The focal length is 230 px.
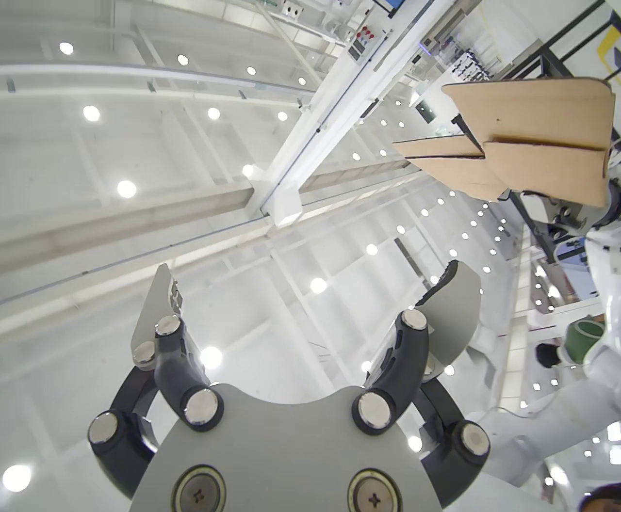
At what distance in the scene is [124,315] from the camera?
2.883 meters

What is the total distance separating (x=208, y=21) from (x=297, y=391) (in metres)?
6.826

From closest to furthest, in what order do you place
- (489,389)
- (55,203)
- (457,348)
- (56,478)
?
(457,348) → (56,478) → (55,203) → (489,389)

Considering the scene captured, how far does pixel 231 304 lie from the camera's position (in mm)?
3217

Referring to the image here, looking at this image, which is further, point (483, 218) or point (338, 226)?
point (483, 218)

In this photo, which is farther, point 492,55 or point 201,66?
point 201,66

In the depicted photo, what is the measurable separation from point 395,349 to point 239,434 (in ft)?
0.170

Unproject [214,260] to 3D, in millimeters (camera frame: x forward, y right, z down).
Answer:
(3395, -1186, 176)

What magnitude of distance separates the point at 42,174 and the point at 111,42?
8.466 feet

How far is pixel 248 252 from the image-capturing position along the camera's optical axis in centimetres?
360.0

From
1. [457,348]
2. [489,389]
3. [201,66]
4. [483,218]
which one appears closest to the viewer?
[457,348]

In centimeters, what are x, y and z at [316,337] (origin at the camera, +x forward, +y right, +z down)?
(328.5, 28.0, 126.4)

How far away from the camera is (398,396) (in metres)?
0.064

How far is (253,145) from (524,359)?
6.217m

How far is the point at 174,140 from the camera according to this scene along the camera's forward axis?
377.4cm

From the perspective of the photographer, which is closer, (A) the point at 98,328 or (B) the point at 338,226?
(A) the point at 98,328

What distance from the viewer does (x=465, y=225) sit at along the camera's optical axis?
5410 millimetres

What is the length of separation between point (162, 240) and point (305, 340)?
2475 millimetres

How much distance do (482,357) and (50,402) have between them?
20.888ft

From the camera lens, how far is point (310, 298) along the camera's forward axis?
3523mm

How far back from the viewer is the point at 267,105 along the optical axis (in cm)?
505.8

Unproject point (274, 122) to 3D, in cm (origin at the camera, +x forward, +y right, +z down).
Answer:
(489.5, -45.6, -266.7)

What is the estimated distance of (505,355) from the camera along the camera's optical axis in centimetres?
400.9
